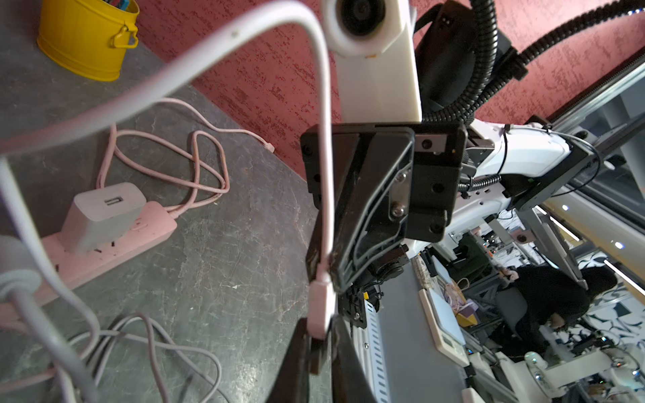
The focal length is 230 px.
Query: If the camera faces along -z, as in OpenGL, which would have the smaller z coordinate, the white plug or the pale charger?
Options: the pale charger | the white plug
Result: the pale charger
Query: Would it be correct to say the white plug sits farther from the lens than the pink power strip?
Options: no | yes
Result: no
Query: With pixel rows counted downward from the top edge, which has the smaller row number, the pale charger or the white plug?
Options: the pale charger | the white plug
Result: the pale charger
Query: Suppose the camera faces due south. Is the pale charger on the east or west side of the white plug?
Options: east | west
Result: east
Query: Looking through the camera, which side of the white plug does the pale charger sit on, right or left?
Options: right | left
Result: left
